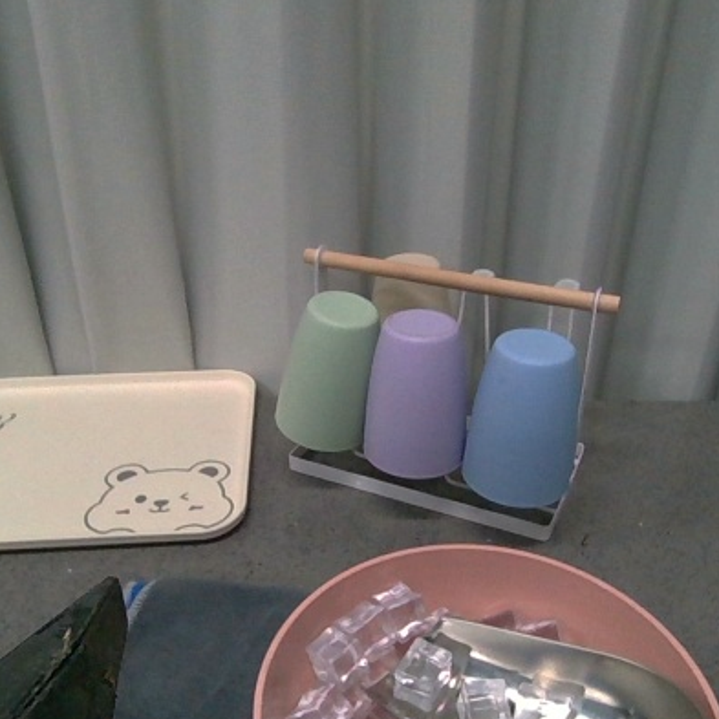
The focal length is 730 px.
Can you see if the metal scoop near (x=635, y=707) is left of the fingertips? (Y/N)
N.
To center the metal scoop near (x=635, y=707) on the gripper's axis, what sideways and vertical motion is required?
11.4 centimeters to the right, then 18.7 centimeters down.
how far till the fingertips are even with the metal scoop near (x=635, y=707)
Roughly 13.4 centimeters.
